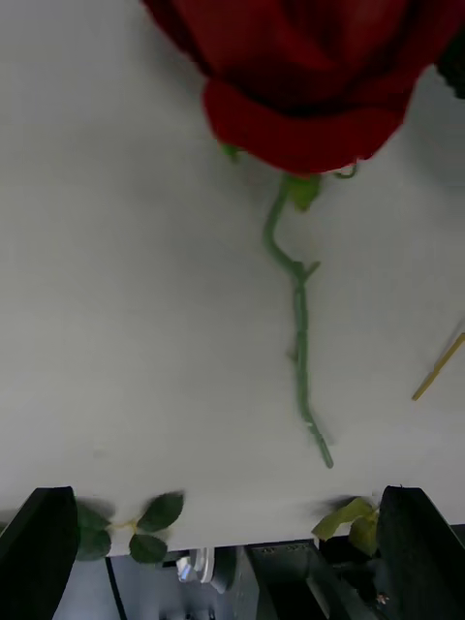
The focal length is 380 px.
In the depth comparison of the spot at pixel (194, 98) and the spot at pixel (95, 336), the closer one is the spot at pixel (194, 98).
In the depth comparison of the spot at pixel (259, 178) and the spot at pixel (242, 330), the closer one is the spot at pixel (259, 178).
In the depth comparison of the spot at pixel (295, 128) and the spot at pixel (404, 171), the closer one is the spot at pixel (295, 128).
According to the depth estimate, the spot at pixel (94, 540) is 293 millimeters from the camera.
